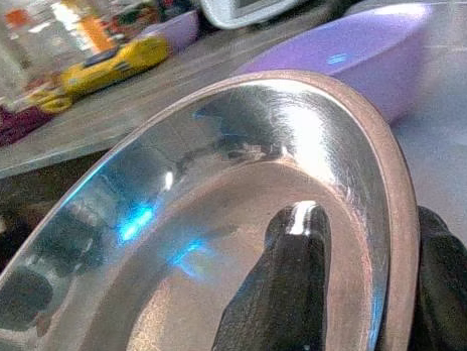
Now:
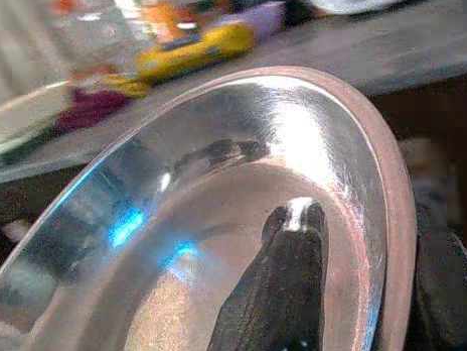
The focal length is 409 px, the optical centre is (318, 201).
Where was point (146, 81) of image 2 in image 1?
[68, 97]
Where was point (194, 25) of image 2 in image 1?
[124, 36]
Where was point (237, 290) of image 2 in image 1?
on the gripper
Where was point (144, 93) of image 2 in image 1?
[67, 107]
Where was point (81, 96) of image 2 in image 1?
[9, 113]
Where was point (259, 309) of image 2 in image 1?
on the gripper
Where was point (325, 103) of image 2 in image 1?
moved
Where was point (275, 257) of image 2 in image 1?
on the gripper
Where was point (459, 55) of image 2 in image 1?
hidden
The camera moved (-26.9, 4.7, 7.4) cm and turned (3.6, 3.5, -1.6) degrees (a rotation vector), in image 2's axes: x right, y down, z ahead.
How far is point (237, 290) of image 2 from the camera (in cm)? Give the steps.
Match in image 1: it moves with the camera, so can't triangulate
Depth by eye ≈ 7.2 cm
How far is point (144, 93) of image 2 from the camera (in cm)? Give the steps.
Match in image 1: (67, 107)
Lens distortion: small
Corrected for the turn = (67, 107) rotated by (-3.6, -3.5, 1.6) degrees = (37, 123)
Parallax in x = 37 - 144 = -107 px
Pixels from centre = 37 - 318 = -281 px
Depth = (focal length · move right - pixels from centre · move ahead) / parallax = (409 · (-26.9) - (-281) · 7.4) / (-107) = (-11002.1 - (-2079.4)) / (-107) = -8922.7 / (-107) = 83.4 cm
